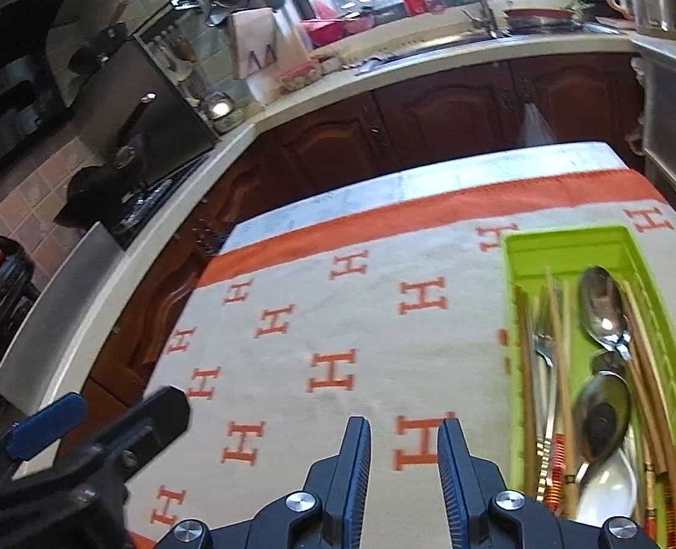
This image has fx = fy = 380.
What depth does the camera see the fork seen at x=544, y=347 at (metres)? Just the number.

0.241

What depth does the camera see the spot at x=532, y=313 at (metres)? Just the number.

0.275

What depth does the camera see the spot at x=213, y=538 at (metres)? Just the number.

0.066

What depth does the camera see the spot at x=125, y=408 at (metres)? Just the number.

0.526

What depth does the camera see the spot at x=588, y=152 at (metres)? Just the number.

0.437

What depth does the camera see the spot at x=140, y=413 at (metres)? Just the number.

0.107

